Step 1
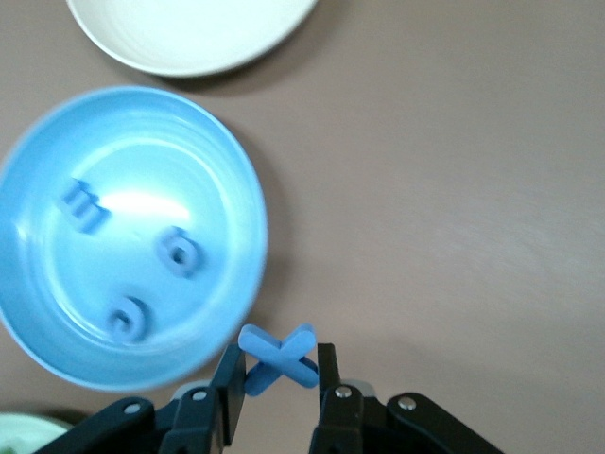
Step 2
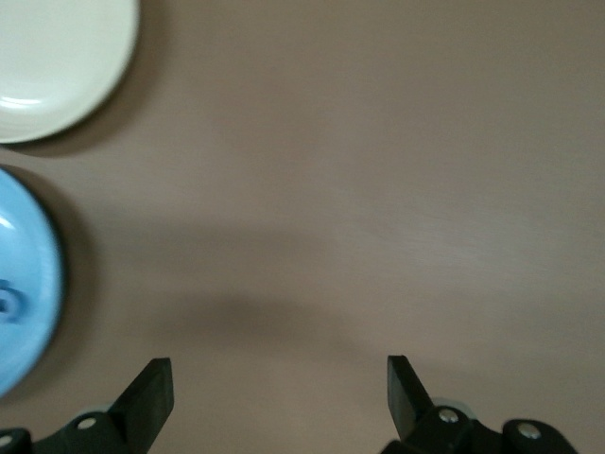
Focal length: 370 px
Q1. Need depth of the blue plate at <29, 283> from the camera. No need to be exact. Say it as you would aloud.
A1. twenty-eight centimetres

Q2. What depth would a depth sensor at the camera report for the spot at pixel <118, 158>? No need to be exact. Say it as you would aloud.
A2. twenty-nine centimetres

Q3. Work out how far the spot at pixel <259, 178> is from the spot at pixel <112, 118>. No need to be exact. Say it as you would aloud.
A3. thirteen centimetres

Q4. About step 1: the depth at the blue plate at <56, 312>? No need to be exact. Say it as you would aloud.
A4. twenty-six centimetres

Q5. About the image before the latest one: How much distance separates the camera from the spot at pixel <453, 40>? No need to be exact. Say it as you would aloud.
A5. twenty-four centimetres

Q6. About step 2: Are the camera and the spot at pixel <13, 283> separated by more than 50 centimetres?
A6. no

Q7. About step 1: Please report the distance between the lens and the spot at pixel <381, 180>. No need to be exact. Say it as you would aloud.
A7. twenty-four centimetres

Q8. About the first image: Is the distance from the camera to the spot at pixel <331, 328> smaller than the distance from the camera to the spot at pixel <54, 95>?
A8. yes

